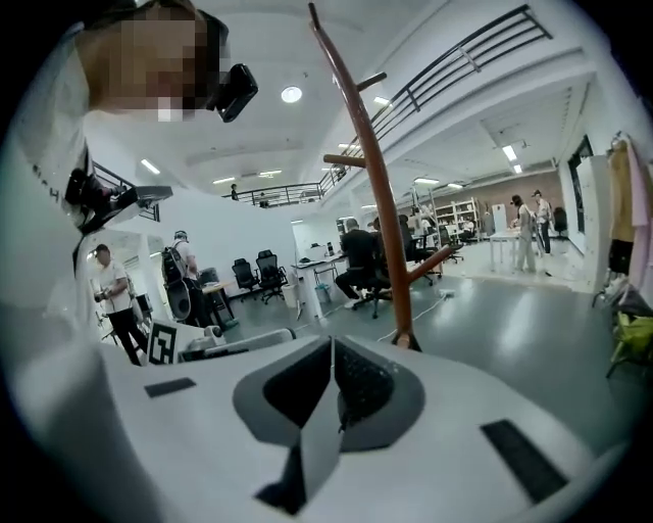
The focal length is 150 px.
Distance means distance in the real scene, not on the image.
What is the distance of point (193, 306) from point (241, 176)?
5.938 metres

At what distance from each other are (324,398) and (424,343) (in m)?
0.970

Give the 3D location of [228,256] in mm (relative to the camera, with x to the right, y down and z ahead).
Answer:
(-2712, -65, 3710)

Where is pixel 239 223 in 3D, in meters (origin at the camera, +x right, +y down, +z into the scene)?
(-2.546, -1.025, 3.955)

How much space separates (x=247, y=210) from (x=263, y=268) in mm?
1966

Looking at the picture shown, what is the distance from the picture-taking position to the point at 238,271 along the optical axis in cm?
360.7

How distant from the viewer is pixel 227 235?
145.79 inches

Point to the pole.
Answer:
[381,184]

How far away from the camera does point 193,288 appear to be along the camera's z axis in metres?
1.468

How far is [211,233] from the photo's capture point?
3406 millimetres

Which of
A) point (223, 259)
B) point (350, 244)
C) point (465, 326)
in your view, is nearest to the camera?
point (465, 326)

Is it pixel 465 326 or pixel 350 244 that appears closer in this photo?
pixel 465 326

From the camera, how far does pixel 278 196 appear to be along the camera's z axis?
5584mm

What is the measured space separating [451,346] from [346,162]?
1.575 m

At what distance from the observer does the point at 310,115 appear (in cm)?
350.6

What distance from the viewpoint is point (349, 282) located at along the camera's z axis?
2.096 metres

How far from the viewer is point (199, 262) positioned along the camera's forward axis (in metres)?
3.130
